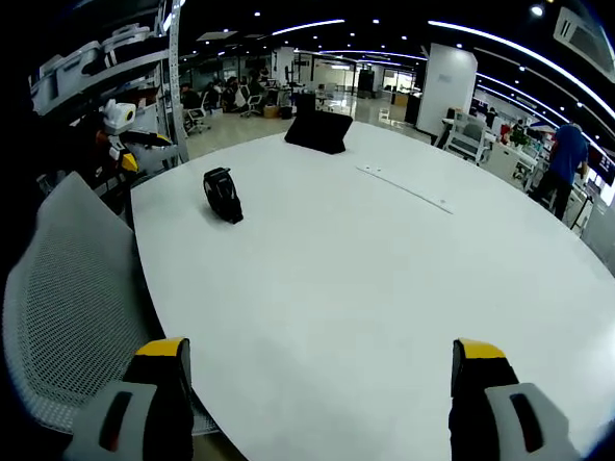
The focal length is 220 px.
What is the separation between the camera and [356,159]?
0.664m

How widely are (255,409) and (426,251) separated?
356 mm

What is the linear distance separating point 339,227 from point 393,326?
0.204 m

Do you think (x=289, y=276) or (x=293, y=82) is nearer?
(x=289, y=276)

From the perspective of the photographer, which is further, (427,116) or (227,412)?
(427,116)

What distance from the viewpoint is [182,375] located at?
71 mm

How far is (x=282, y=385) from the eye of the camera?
192 mm

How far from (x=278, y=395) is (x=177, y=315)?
171mm

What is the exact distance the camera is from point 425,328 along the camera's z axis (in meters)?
0.240

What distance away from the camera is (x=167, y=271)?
0.307 meters

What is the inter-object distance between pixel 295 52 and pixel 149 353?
23.288 feet

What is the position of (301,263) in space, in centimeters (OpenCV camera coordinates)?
(-0.9, 5.0, 32.9)

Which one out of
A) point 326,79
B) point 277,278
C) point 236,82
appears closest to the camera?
point 277,278

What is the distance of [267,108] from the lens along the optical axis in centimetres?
451.9

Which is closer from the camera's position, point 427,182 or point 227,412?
point 227,412

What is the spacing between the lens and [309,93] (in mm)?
4684

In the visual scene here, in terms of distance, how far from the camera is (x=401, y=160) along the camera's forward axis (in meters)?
0.693

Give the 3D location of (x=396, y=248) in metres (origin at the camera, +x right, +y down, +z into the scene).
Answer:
(0.154, 0.030, 0.358)

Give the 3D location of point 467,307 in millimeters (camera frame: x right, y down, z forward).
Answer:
(244, 116, 257)

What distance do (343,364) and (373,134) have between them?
0.984 m

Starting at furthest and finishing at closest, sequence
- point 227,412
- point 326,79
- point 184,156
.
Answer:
point 326,79, point 184,156, point 227,412

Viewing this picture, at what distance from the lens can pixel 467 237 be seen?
1.261ft

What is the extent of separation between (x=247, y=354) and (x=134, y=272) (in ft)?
0.893
